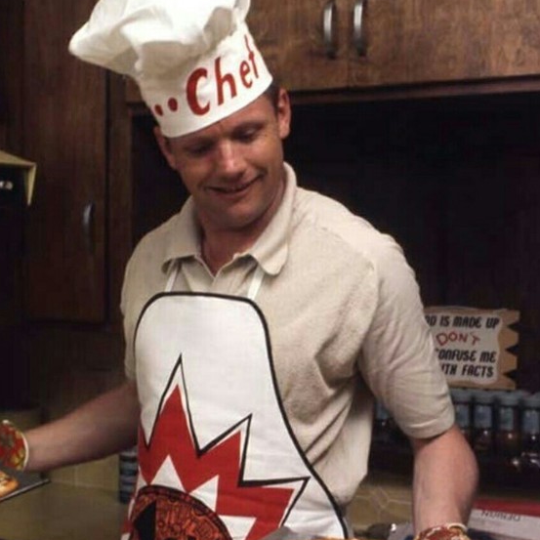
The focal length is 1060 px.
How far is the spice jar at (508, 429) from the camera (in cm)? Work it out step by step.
Endpoints: (508, 392), (508, 458)
Actual size ≈ 12.9 cm
Apparent size = 458 - 392 = 66 px
Distance from the camera = focal length · actual size / apparent size = 1060 · 12.9 / 66 = 207.2 cm
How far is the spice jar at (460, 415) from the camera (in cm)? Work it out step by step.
Endpoints: (460, 388), (469, 443)
Actual size ≈ 11.2 cm
Apparent size = √((469 - 460)² + (443 - 388)²) = 56 px
Distance from the camera = focal length · actual size / apparent size = 1060 · 11.2 / 56 = 212.0 cm
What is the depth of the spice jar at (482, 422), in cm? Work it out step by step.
Endpoints: (483, 391), (483, 453)
Actual size ≈ 12.5 cm
Apparent size = 453 - 391 = 62 px
Distance from the camera = focal length · actual size / apparent size = 1060 · 12.5 / 62 = 213.7 cm
